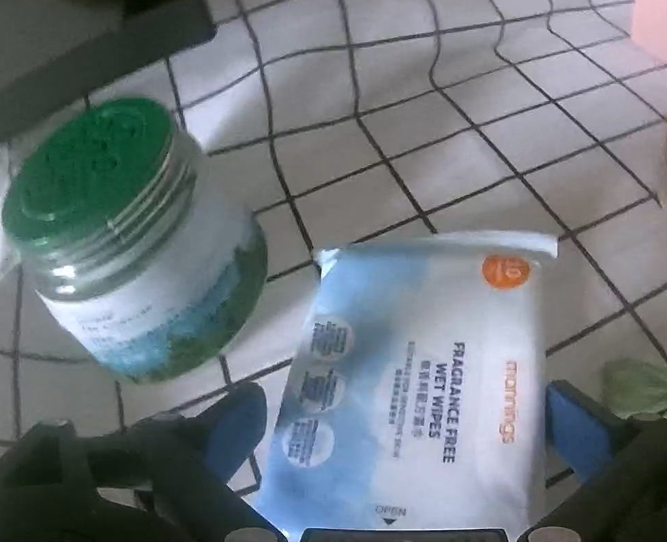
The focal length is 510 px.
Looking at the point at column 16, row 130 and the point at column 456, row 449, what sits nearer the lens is the point at column 456, row 449.
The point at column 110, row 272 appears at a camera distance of 141 mm.
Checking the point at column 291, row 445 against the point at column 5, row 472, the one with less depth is the point at column 5, row 472.
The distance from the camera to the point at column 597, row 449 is 94 mm.
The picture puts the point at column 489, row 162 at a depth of 222 mm.
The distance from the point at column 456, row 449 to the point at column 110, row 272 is 109 mm.
